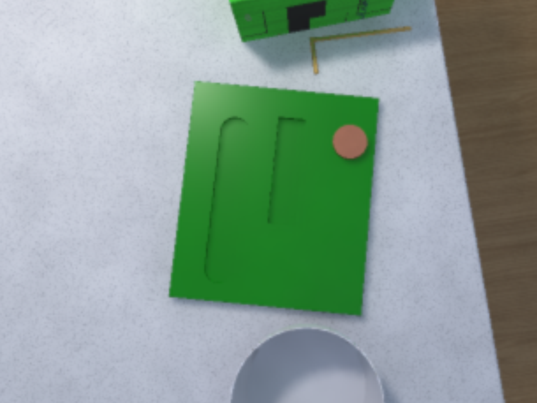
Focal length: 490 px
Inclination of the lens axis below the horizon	83 degrees
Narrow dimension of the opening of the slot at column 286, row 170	2 centimetres
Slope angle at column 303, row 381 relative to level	0 degrees
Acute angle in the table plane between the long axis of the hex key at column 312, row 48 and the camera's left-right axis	7 degrees
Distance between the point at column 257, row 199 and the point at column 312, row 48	14 centimetres
